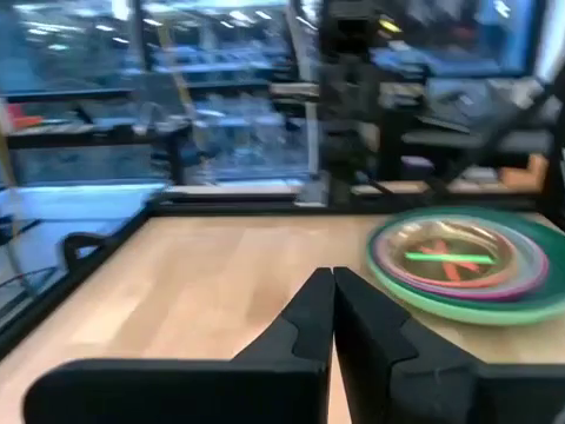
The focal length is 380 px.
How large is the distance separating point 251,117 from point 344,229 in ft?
9.158

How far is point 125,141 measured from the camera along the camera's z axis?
77.37 inches

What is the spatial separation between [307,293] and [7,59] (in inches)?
157.78

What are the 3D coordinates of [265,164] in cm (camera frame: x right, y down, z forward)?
(-15.0, -42.4, 341.4)

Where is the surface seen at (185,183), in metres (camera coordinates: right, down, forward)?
(-0.633, -0.188, 2.513)

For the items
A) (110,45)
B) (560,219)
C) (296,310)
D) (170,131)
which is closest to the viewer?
(296,310)

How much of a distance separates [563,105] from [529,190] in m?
0.167

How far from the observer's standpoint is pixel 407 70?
436 mm

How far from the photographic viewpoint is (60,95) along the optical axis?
10.590ft

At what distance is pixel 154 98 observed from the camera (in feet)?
10.095

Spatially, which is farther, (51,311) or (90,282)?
(90,282)

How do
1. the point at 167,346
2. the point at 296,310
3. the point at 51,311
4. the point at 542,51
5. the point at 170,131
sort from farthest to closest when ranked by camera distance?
the point at 542,51 → the point at 170,131 → the point at 51,311 → the point at 167,346 → the point at 296,310

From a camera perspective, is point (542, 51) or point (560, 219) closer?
point (560, 219)

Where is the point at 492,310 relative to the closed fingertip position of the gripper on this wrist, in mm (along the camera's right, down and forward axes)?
(194, 77, 258)

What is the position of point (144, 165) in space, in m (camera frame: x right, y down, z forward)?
(-1.240, -0.416, 3.457)

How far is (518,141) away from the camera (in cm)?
86.3

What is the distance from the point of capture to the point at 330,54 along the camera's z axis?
432 mm

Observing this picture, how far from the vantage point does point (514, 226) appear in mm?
502

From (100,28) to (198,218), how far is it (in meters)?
3.058

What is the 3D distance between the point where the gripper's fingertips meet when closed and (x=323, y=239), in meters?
0.513

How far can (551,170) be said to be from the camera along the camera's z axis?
2.038ft

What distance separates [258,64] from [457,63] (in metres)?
1.644

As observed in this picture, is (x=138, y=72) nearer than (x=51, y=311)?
No

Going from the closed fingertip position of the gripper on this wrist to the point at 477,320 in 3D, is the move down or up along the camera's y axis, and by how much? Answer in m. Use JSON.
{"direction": "down", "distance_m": 0.091}

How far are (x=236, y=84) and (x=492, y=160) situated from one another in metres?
2.661

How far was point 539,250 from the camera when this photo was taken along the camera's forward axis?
0.442 m

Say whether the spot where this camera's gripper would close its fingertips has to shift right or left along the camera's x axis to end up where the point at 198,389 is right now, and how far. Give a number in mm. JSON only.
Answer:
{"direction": "left", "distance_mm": 21}
